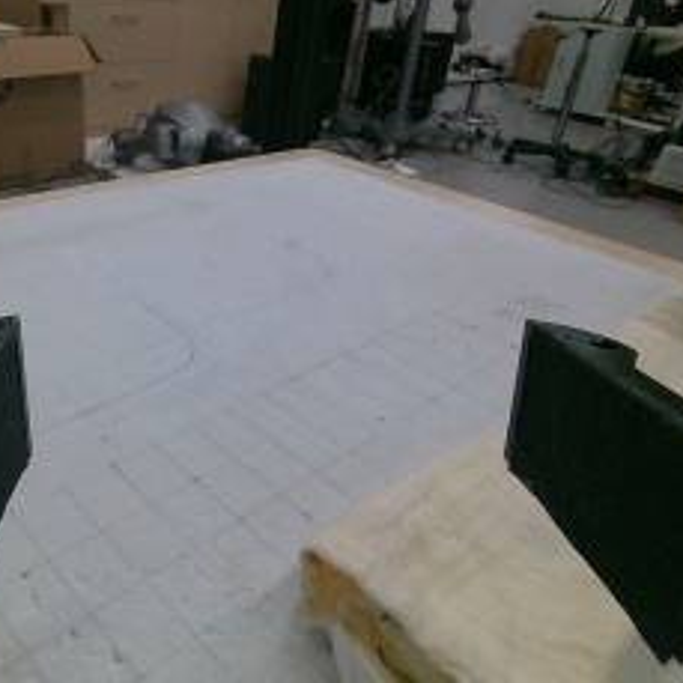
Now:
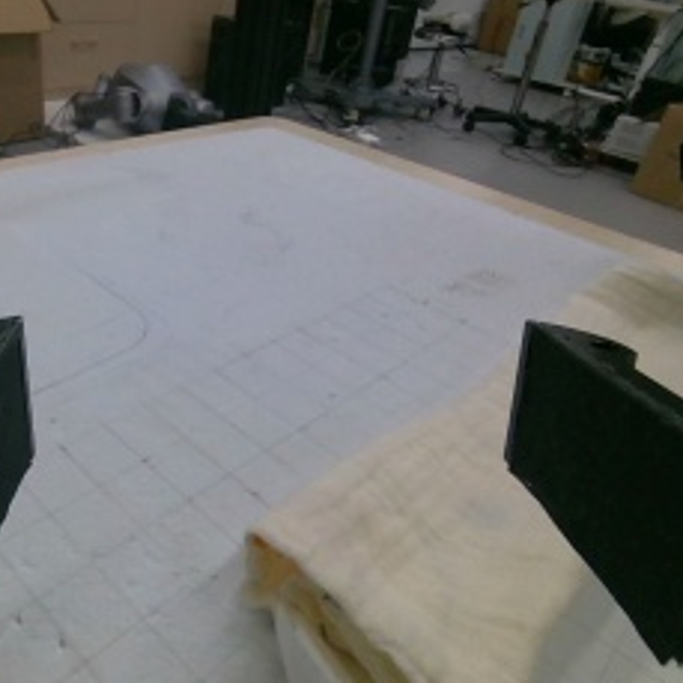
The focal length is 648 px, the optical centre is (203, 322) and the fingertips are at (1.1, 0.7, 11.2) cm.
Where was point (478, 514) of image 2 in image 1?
[538, 538]
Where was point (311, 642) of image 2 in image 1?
[371, 664]
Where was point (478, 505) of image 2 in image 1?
[537, 529]
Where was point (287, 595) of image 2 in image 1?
[344, 614]
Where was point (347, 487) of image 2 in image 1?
[401, 507]
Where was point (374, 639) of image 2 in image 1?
[436, 661]
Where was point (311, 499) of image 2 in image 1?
[366, 518]
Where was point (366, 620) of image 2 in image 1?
[427, 640]
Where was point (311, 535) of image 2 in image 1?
[368, 553]
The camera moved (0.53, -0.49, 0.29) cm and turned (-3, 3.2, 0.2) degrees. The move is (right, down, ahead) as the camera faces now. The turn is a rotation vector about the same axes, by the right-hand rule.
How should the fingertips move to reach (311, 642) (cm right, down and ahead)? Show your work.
In image 1: (371, 664)
Lens distortion: small
Corrected for the turn = (371, 664) rotated by (3, -3.2, -0.2) degrees = (330, 617)
Disparity in y = 617 - 642 = -25 px
Pixels from centre = 617 - 322 = 295 px
Depth = (focal length * move down - pixels from centre * move ahead) / disparity = (648 * (-0.49) - 295 * 0.29) / (-25) = (-317.52 - 85.55) / (-25) = -403.07 / (-25) = 16.1 cm
Right of the camera = (x - centre x) * depth / focal length = (311 - 203) * 16.1 / 648 = 2.7 cm
Down from the camera = (y - centre y) * depth / focal length = (642 - 322) * 16.1 / 648 = 8.0 cm
Offset = (right, down, depth) - fingertips = (2.7, 8.0, 16.1) - (1.1, 0.7, 11.2) = (1.6, 7.3, 4.9) cm
Would the fingertips close on that exact spot? no
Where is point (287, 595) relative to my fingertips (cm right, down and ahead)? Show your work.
In image 1: (344, 614)
Lens distortion: small
Corrected for the turn = (344, 614) rotated by (3, -3.2, -0.2) degrees = (305, 571)
Disparity in y = 571 - 595 = -24 px
Pixels from centre = 571 - 322 = 249 px
Depth = (focal length * move down - pixels from centre * move ahead) / disparity = (648 * (-0.49) - 249 * 0.29) / (-24) = (-317.52 - 72.21) / (-24) = -389.73 / (-24) = 16.2 cm
Right of the camera = (x - centre x) * depth / focal length = (287 - 203) * 16.2 / 648 = 2.1 cm
Down from the camera = (y - centre y) * depth / focal length = (595 - 322) * 16.2 / 648 = 6.8 cm
Offset = (right, down, depth) - fingertips = (2.1, 6.8, 16.2) - (1.1, 0.7, 11.2) = (1.0, 6.1, 5.0) cm
Would the fingertips close on that exact spot? no
